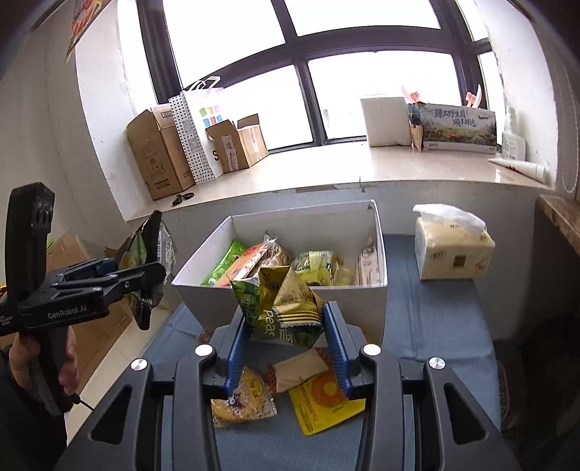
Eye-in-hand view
How much distance separates the camera from pixel <346, 74> (cm)? Answer in JSON.
Answer: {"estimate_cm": 69.6}
i need the depth for pixel <150, 107>
[cm] Answer in JSON.
Answer: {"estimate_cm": 61.5}
need distance pixel <338, 361> to pixel <159, 150>
[cm] Answer in JSON.
Answer: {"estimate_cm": 94.2}
depth check: pixel <159, 150> vs pixel <338, 361>, which is farther
Answer in JSON.
Answer: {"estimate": "pixel <159, 150>"}
